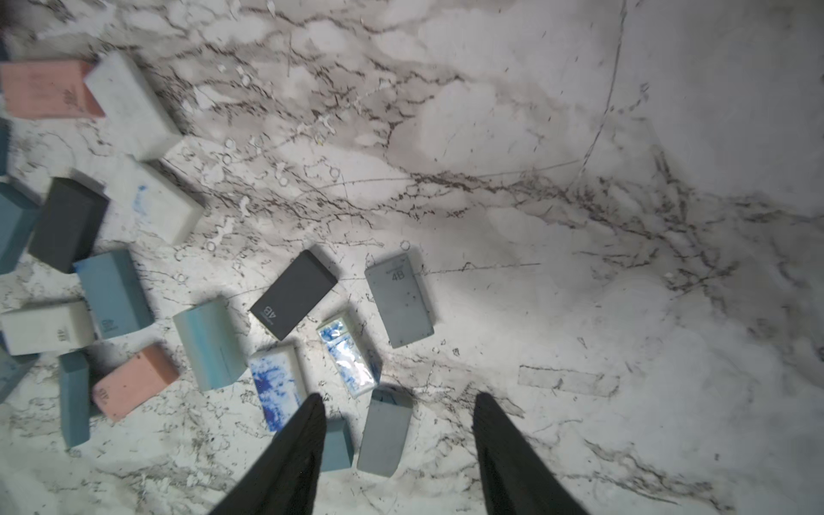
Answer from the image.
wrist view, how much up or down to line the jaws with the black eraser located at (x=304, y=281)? Up by 0.1 in.
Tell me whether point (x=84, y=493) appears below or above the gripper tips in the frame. Below.
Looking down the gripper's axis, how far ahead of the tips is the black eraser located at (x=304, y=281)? 2.8 in.
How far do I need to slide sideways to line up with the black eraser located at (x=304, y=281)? Left by 2.1 in.
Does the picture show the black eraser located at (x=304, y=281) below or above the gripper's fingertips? Above.
